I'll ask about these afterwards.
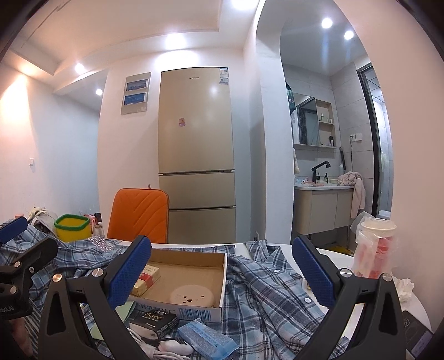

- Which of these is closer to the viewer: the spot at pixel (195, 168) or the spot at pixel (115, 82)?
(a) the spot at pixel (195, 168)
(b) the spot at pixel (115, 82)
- a
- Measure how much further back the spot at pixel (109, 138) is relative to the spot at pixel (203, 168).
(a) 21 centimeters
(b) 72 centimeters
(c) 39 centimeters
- c
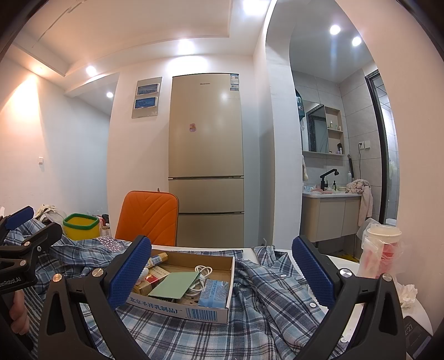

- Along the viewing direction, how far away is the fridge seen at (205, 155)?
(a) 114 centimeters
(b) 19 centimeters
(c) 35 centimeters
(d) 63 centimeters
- a
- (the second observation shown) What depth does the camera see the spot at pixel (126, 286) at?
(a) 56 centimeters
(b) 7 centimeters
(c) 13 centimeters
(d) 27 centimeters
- b
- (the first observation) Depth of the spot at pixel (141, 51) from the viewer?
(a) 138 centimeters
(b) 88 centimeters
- a
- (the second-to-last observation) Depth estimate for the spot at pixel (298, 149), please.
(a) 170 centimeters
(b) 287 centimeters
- a
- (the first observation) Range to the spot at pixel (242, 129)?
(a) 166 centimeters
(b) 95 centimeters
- a
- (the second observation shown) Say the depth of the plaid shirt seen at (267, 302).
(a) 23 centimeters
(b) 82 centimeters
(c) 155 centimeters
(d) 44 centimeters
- a
